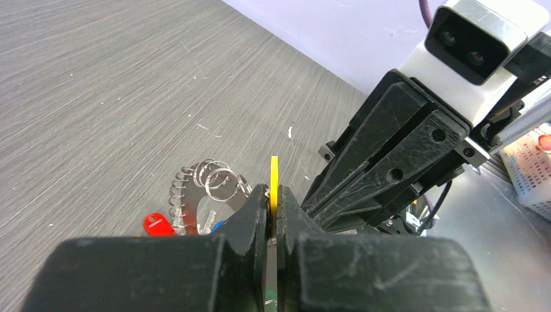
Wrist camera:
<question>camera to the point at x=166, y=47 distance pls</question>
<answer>The depth is 18.4 inches.</answer>
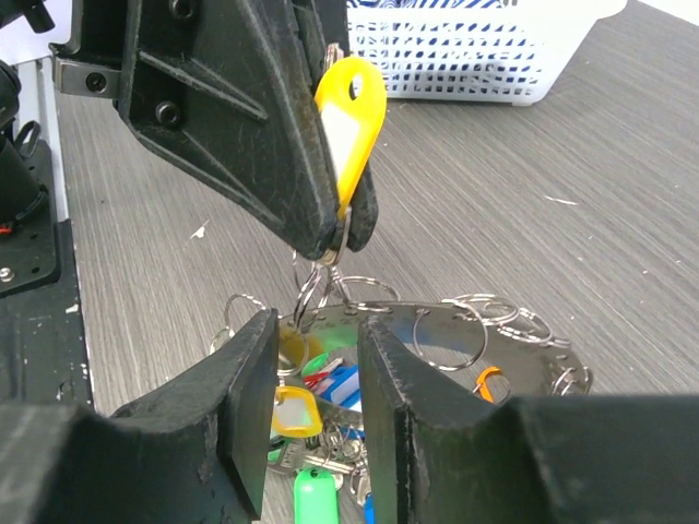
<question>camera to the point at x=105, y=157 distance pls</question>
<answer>The depth is 17.8 inches.</answer>
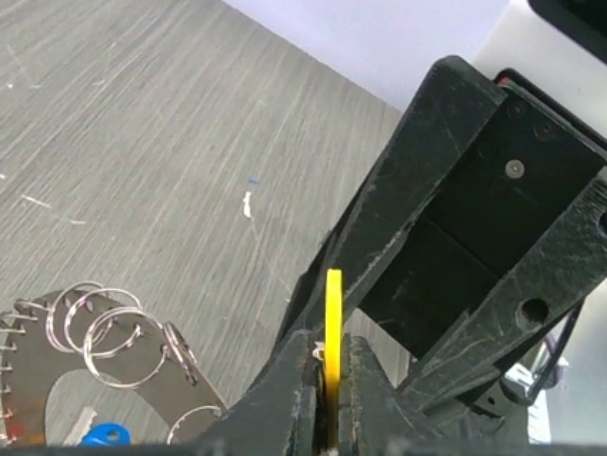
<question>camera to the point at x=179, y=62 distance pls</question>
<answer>The depth is 21.8 inches.</answer>
